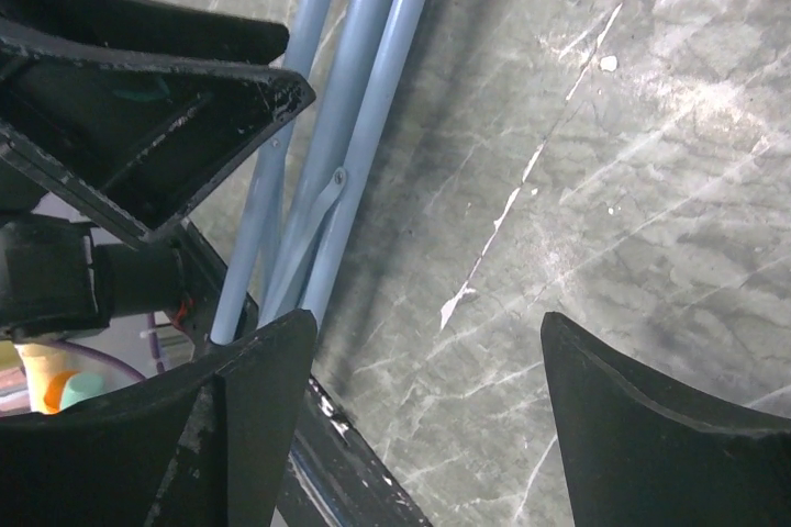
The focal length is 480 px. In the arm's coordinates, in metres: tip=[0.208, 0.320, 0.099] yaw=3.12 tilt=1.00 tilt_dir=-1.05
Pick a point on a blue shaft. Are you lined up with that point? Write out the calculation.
Blue shaft: pixel (388, 71)
Spot straight below the gripper: (554, 292)
Gap right in the picture ≈ -0.066 m
Gap up in the picture ≈ 0.103 m
Picture right, in the arm's axes = (cos(yaw), sin(yaw)) = (cos(3.12), sin(3.12)) = (-1.000, 0.022)
Picture up, in the arm's axes = (-sin(yaw), cos(yaw)) = (-0.022, -1.000)
Move = gap right * picture right + gap up * picture up = -0.066 * (-1.000, 0.022) + 0.103 * (-0.022, -1.000) = (0.064, -0.104) m
Target = tip + move = (0.208, 0.320) + (0.064, -0.104) = (0.272, 0.216) m
Distance to move = sqrt(0.064^2 + (-0.104)^2) = 0.122 m
Lined up (within 0.02 m)? 0.122 >= 0.02, so no
